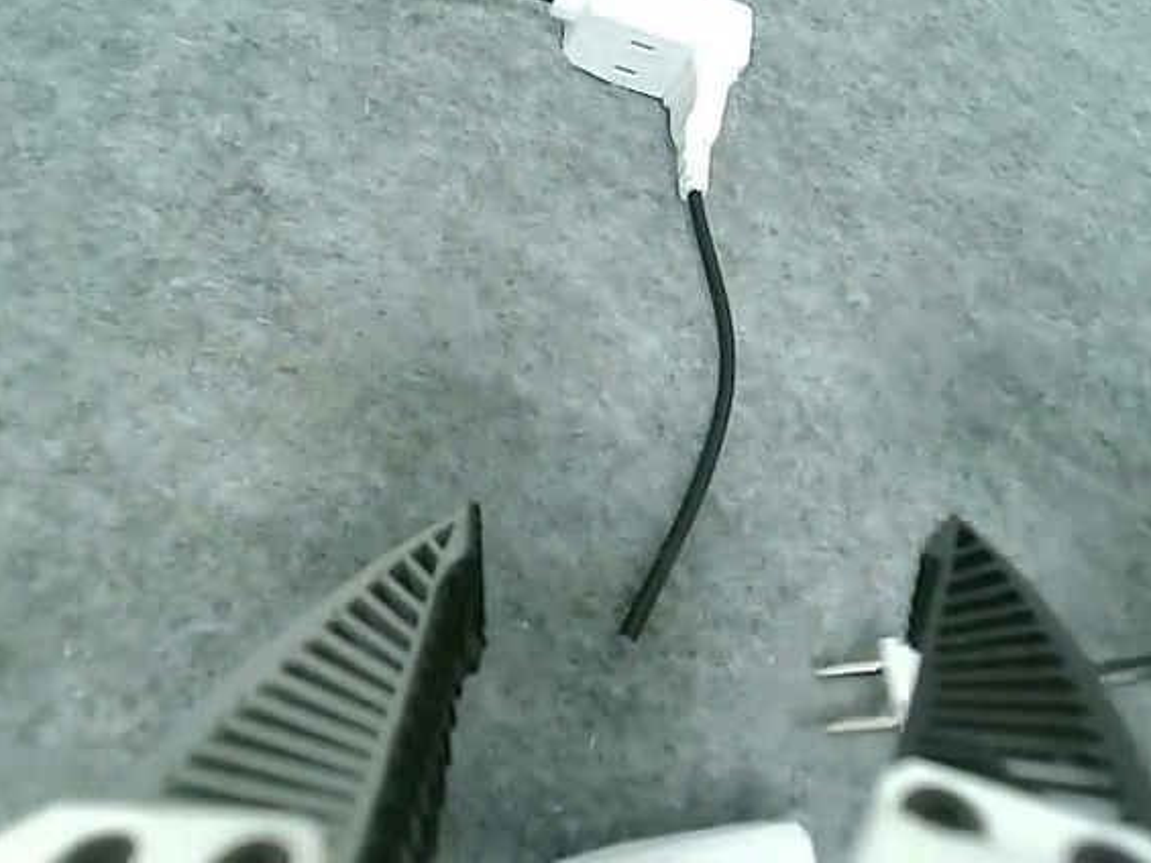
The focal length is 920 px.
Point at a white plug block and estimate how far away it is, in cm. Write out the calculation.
Location: (652, 33)
Edges: (565, 51), (727, 102)
Span in pixels = sqrt((727 - 565)^2 + (102 - 51)^2) = 170 px
Real span ≈ 4.9 cm
Depth = focal length * real span / span in pixels = 920 * 4.9 / 170 = 26.5 cm
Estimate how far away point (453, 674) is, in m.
0.10
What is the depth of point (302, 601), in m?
0.17
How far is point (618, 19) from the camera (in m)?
0.25
